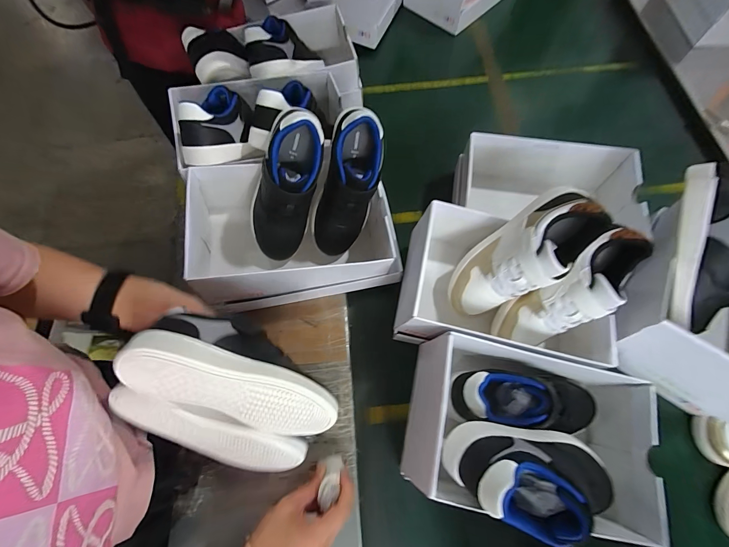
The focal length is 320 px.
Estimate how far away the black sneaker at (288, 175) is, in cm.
46.9
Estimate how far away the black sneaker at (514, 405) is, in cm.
44.4
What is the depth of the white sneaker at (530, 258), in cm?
45.8
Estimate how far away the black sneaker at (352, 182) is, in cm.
48.9
